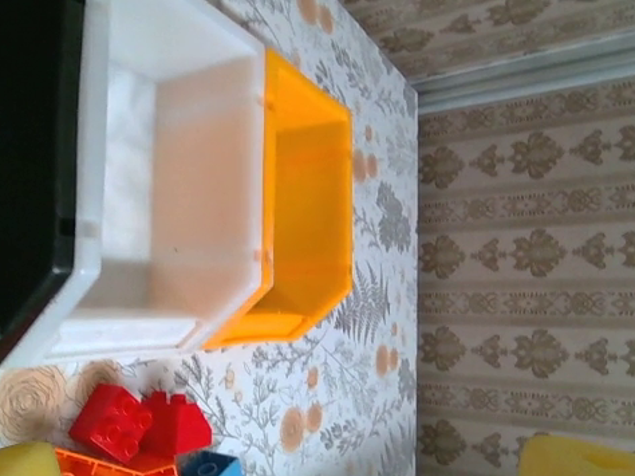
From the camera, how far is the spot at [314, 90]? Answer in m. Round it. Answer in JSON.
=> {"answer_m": 0.36}
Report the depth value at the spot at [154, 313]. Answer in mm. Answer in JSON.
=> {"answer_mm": 269}
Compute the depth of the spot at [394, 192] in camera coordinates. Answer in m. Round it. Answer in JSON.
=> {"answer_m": 0.71}
